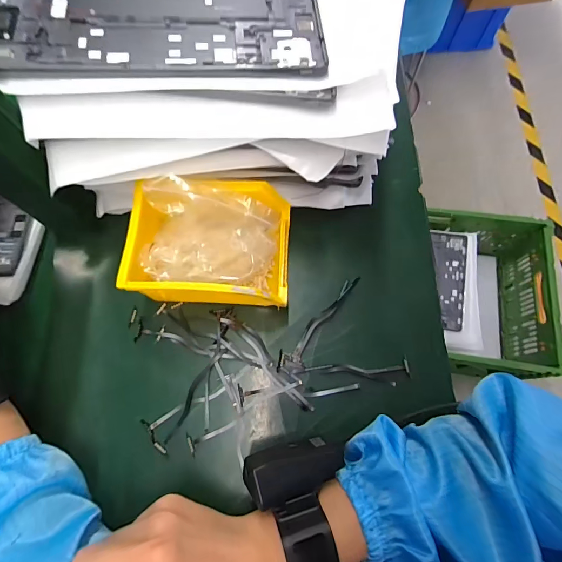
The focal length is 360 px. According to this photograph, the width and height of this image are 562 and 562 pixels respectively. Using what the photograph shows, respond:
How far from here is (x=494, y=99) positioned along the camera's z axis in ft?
4.25

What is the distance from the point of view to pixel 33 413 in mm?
327

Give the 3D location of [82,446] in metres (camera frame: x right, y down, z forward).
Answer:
(-0.176, 0.147, 0.317)

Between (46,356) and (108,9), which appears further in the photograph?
(46,356)

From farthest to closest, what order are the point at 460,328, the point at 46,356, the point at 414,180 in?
the point at 460,328
the point at 414,180
the point at 46,356

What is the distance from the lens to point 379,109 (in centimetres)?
26.9

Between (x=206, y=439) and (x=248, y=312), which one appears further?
(x=248, y=312)

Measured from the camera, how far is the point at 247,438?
31.9cm

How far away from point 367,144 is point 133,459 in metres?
0.33

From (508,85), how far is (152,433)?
1586 mm

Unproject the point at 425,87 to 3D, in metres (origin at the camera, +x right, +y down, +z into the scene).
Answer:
(0.540, -0.724, 1.331)

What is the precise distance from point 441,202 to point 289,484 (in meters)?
1.28

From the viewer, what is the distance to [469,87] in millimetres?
1346

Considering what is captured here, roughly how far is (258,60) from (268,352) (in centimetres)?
24.9

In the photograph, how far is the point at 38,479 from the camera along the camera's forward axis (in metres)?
0.24

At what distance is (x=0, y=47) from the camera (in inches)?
10.18

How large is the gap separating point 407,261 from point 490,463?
0.629ft

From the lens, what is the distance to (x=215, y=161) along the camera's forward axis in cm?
29.9

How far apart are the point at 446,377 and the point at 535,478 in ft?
0.38

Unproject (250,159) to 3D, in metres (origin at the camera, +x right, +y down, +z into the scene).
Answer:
(-0.026, -0.102, 0.299)

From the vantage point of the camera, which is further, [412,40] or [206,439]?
[412,40]

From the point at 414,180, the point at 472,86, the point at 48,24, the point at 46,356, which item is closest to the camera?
the point at 48,24

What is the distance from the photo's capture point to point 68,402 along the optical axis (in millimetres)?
329
